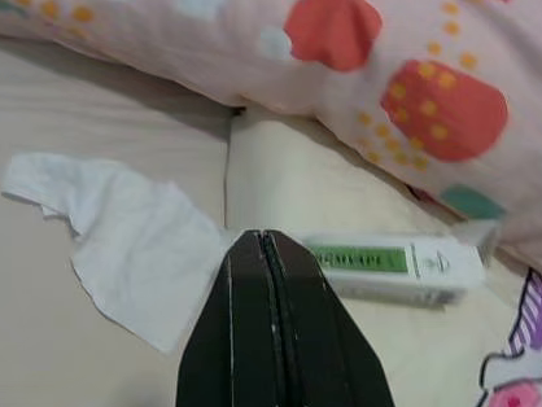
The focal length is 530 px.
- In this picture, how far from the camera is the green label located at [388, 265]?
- The camera is 31.9 centimeters from the green label located at [388, 265].
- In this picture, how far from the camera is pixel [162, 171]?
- The camera is 40.3 centimeters from pixel [162, 171].
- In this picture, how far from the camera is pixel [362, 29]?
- The camera is 33.2 centimeters from pixel [362, 29].
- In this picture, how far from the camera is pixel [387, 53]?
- The camera is 33.0 centimeters from pixel [387, 53].
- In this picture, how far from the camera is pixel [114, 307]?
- The camera is 32.9 centimeters from pixel [114, 307].
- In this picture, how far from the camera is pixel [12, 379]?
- The camera is 30.1 centimeters from pixel [12, 379].
